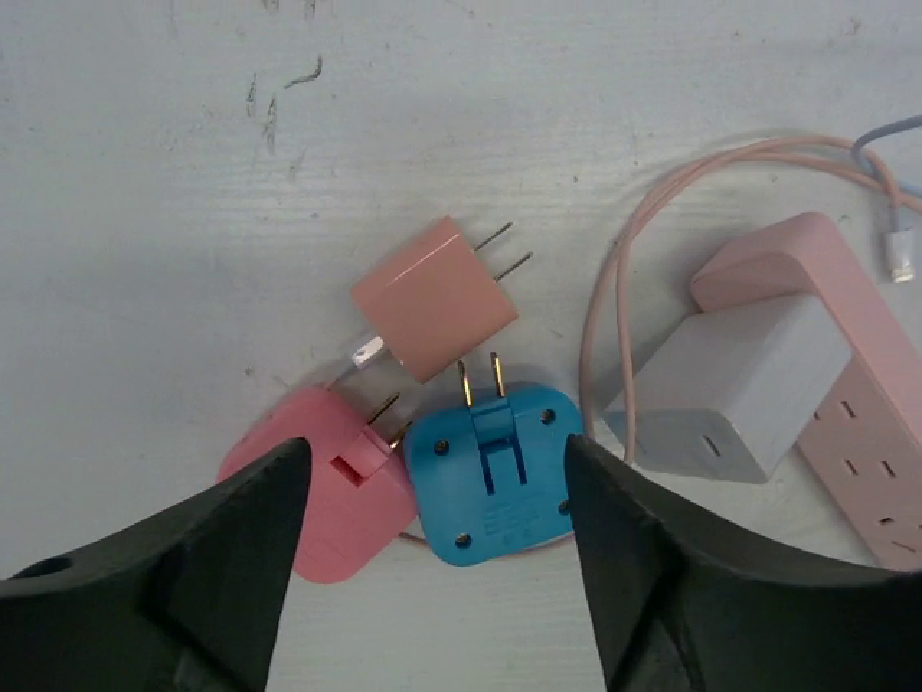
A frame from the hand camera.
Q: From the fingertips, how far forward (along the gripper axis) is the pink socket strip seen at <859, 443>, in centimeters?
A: 2.5 cm or so.
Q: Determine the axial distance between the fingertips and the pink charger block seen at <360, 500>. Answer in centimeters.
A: 1.5 cm ahead.
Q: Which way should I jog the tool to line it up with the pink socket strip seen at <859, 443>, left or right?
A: I'd say right.
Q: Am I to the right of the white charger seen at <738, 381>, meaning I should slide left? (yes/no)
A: No.
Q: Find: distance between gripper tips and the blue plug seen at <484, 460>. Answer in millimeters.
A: 66 mm away.
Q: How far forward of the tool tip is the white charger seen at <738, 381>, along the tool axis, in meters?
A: Roughly 0.018 m.
